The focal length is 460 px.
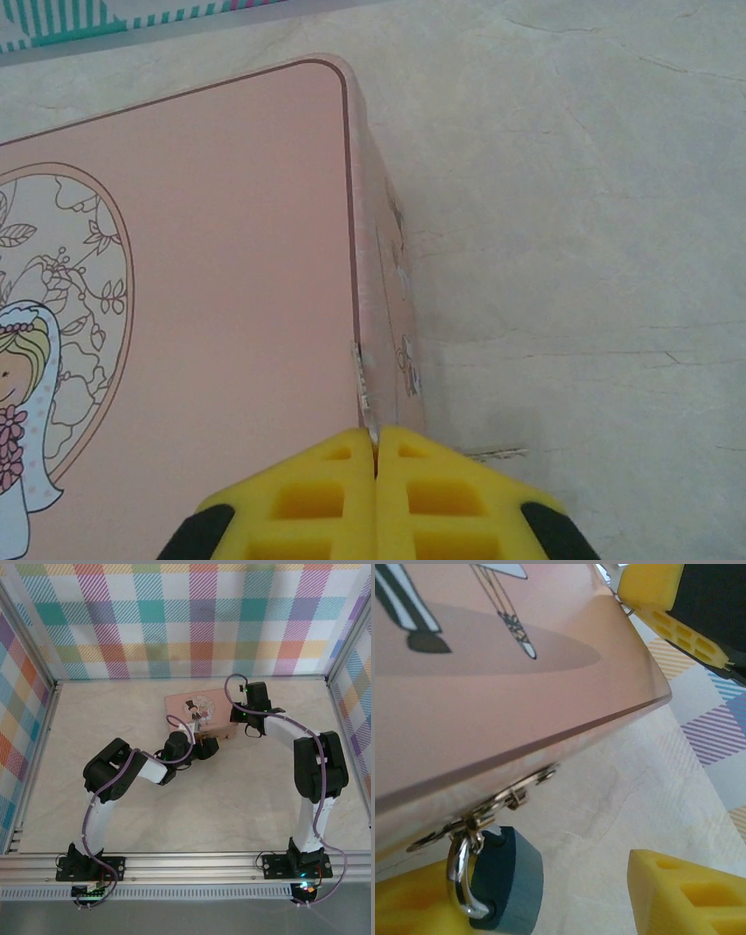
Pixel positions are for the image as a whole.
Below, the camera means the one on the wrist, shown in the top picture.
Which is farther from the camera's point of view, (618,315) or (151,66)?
(151,66)

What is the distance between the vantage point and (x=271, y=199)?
0.393 feet

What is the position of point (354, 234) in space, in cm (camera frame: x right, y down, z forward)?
(-0.3, -1.1, 11.1)

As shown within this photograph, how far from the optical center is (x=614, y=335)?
0.561ft

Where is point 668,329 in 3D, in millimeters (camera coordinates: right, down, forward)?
(111, 18, 167)

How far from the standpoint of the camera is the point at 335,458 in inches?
3.12

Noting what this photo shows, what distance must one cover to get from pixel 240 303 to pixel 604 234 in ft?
0.482

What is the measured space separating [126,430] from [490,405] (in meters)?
0.124

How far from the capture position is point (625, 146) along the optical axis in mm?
193

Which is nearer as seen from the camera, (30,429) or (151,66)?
(30,429)

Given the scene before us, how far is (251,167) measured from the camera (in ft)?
0.408

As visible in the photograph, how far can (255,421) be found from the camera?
0.344 feet

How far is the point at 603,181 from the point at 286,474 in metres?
0.178

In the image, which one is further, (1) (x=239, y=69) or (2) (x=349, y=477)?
(1) (x=239, y=69)

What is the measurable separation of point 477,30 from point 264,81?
150 millimetres

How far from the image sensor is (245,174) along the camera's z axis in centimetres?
12.4

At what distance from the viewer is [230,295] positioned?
116 mm

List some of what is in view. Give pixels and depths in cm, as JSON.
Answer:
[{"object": "key", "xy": [374, 435], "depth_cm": 8.5}]
